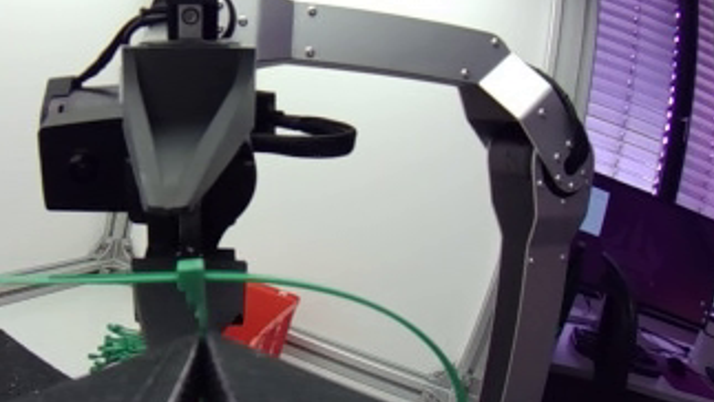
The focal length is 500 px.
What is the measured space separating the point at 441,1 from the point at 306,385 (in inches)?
31.85

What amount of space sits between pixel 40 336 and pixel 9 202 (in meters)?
0.23

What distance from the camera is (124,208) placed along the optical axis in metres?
0.21

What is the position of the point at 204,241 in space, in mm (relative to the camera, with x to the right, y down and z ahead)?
(-70, 19, 222)

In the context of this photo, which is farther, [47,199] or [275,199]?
[275,199]

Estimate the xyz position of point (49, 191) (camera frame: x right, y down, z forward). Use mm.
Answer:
(-139, -5, 199)

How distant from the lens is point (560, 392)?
1244 millimetres

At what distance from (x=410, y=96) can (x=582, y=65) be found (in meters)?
0.29

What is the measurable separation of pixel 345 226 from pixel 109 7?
22.13 inches

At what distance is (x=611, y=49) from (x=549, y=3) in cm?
184.9

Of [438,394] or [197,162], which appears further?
[438,394]

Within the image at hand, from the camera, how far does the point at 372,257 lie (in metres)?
0.83

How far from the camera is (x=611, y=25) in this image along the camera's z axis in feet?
7.29

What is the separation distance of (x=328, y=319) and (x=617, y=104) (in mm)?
2058

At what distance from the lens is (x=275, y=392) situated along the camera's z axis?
0.215ft

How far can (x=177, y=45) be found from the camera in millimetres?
173

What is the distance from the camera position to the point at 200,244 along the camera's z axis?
8.47 inches

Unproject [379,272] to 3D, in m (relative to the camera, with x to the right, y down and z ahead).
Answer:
(0.039, 0.117, 0.830)

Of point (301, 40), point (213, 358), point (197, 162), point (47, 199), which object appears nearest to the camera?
point (213, 358)

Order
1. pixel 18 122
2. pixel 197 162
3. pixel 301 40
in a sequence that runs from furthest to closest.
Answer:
pixel 18 122 > pixel 301 40 > pixel 197 162

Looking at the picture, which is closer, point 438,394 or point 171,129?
point 171,129

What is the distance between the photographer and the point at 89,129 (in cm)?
19.8

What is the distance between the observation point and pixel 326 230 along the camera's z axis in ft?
2.77
